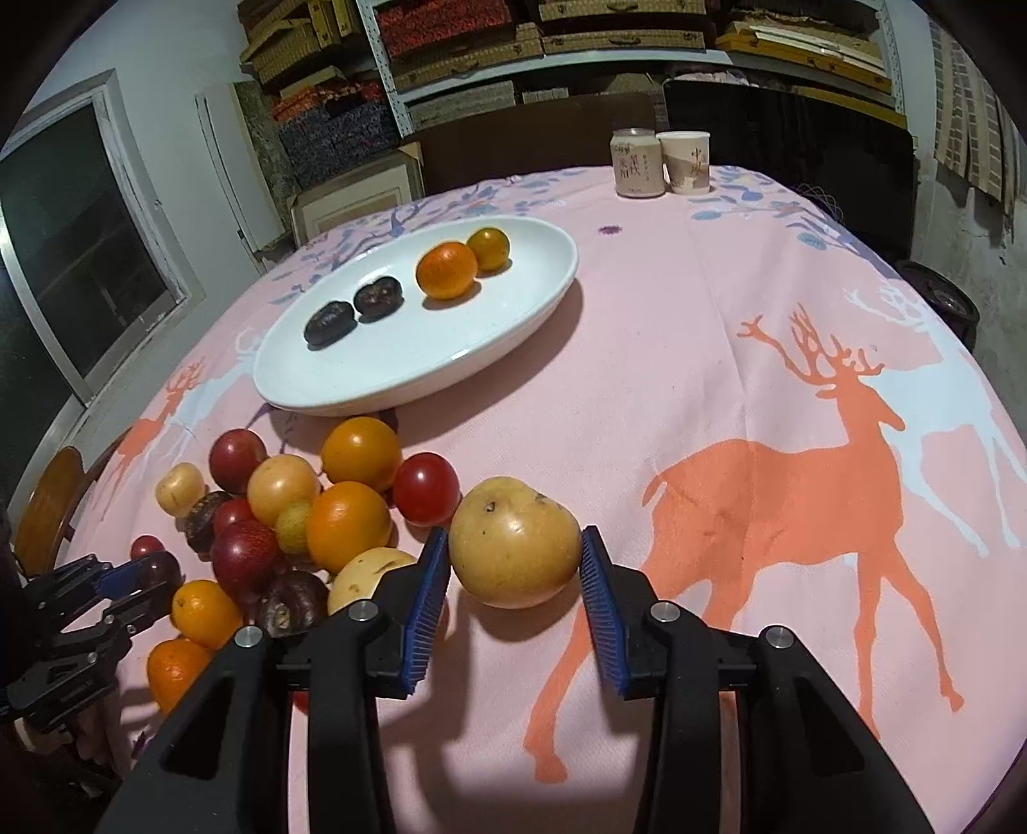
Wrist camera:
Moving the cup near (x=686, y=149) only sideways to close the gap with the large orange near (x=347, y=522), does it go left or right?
left
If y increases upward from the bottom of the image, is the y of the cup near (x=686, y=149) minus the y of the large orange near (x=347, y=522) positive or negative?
positive
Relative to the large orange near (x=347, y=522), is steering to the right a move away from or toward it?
away from
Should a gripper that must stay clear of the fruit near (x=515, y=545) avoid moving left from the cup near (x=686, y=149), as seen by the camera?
yes
